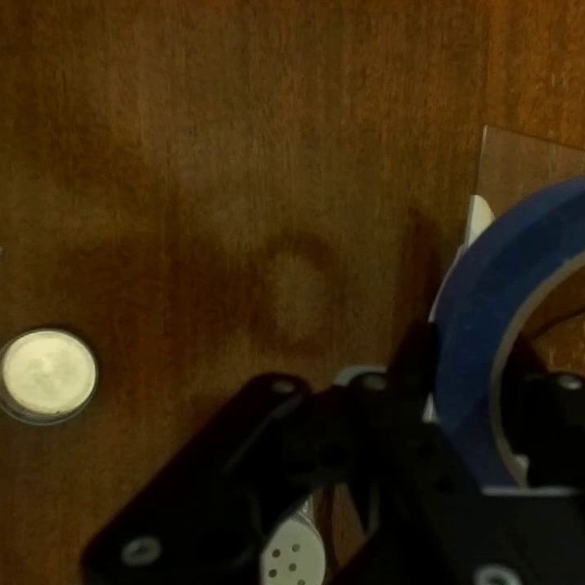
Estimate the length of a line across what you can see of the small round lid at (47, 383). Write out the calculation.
Real size: about 4.4 cm
Opposite edges: (21, 335), (67, 418)
Size in pixels = sqrt((67 - 21)^2 + (418 - 335)^2) = 95 px
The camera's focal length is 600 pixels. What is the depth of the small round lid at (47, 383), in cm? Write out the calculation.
Distance = focal length * real size / size in pixels = 600 * 4.4 / 95 = 27.8 cm
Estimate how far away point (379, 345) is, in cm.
33.3
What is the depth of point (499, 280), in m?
0.135
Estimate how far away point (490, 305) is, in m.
0.137
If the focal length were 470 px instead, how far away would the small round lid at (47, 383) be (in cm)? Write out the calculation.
Distance = focal length * real size / size in pixels = 470 * 4.4 / 95 = 21.8 cm
